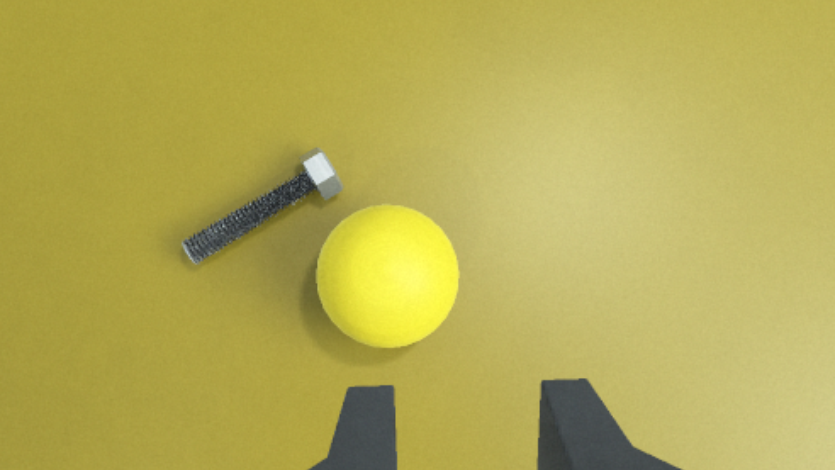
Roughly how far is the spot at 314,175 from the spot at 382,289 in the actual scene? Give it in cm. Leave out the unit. 5.4
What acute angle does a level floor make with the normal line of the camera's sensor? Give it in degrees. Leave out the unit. 82
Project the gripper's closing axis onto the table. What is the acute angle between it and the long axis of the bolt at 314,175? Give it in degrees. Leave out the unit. 30
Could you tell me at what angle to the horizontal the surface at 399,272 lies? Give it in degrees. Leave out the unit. 9
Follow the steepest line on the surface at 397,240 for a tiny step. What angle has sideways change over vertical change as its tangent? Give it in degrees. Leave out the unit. 65
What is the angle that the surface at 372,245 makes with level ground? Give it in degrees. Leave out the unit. 22
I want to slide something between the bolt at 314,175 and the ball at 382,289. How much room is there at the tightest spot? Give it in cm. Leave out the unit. 1.5
